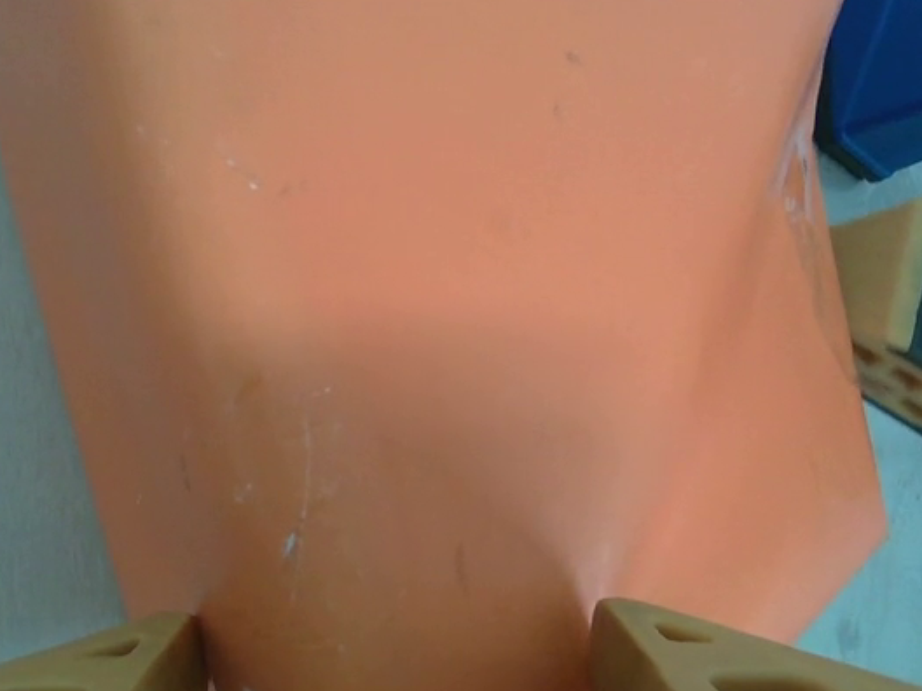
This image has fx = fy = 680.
I'm aiming for the blue dispenser near 900,63: left or right from here?
[A] right
[B] left
=> [A]
How far is the paper near 411,323 laterally from where the fingertips are in centimetres?
=> 0.2 cm right
Would a 34 cm advance of the TCP along its approach vector fall short of the blue dispenser near 900,63?
[A] No
[B] Yes
=> [A]
Self-check: in my camera frame, up or down to aim at the paper near 411,323?
[A] up
[B] down
=> [A]
How far is the paper near 411,323 beyond where the jaws currently end, along the gripper axis in centimetres?
=> 0.9 cm
How much do I need to move up or down, in my own frame, to center the gripper on the blue dispenser near 900,63?
[A] 7.0 cm down
[B] 7.0 cm up
=> [B]
